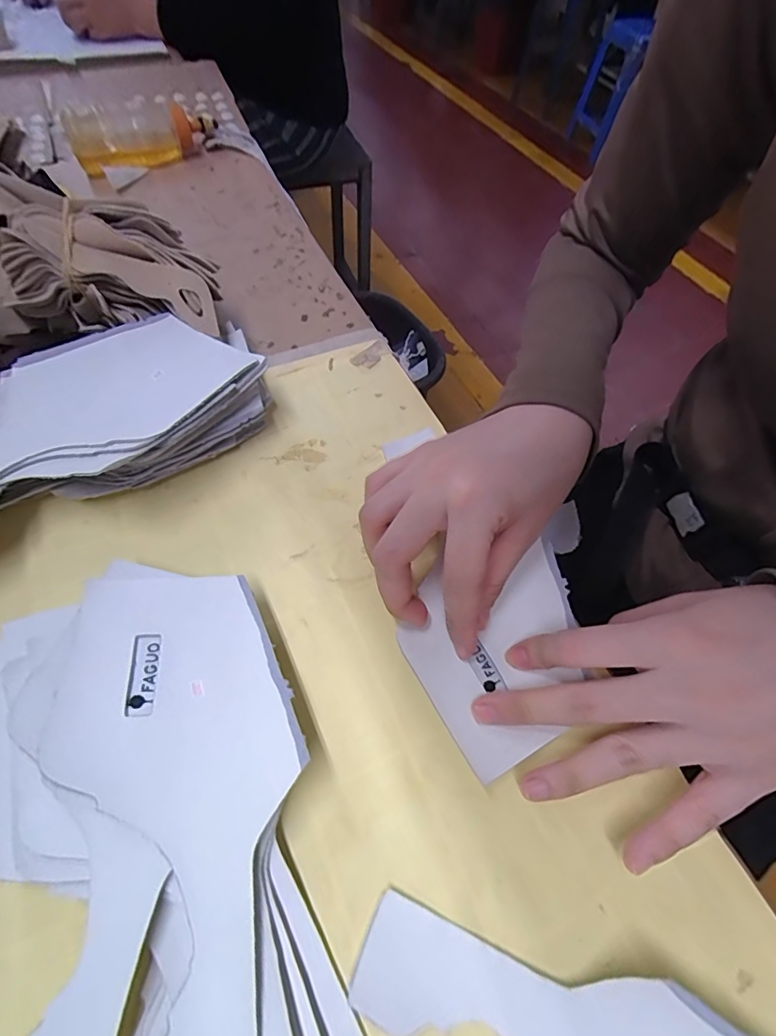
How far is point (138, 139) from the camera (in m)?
0.465
